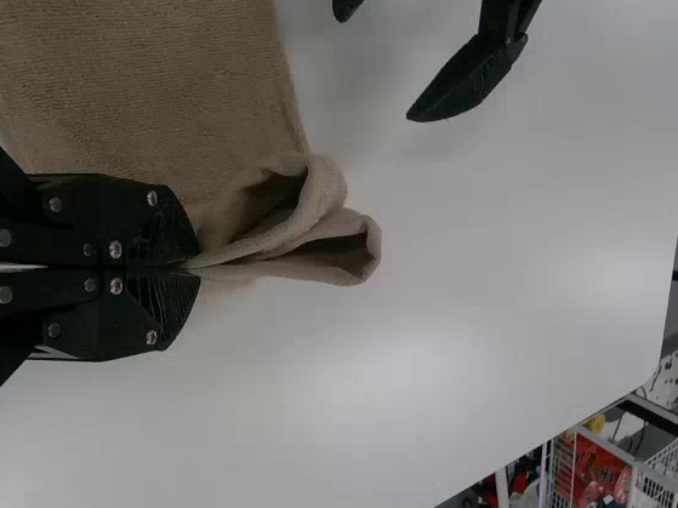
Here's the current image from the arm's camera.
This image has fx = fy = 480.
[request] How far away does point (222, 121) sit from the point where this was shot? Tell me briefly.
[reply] 33.2 cm from the camera.
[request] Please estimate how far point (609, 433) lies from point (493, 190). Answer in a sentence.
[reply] It's about 257.5 cm.
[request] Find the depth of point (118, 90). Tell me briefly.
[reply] Maybe 29.8 cm.
